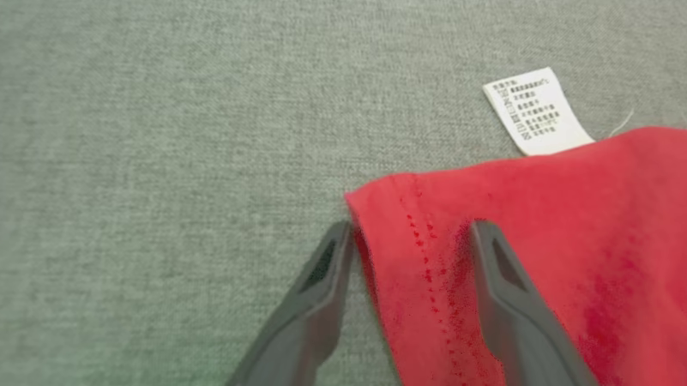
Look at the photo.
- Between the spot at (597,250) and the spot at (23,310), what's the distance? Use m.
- around 0.131 meters
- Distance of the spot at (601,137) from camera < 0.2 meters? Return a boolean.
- true
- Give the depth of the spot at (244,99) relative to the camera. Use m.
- around 0.118 meters
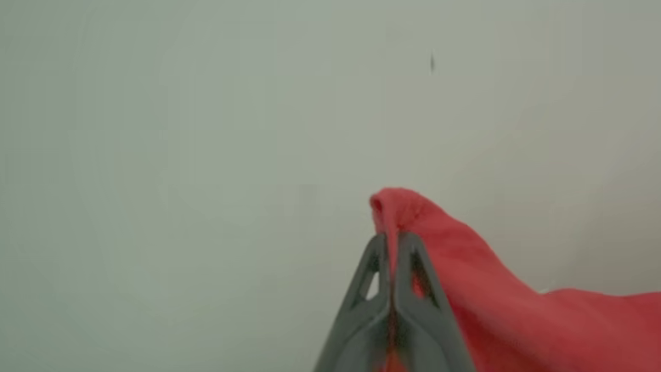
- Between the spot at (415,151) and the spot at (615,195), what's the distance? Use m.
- around 0.185 meters
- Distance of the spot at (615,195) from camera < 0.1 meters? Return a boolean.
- false
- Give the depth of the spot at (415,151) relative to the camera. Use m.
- around 0.303 meters
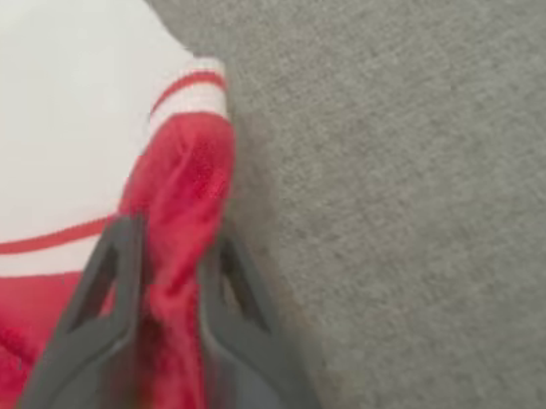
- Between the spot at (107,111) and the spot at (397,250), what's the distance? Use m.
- around 0.070 meters
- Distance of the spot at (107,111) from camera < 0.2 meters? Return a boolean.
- true
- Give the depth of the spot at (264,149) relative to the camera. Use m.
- around 0.127 meters
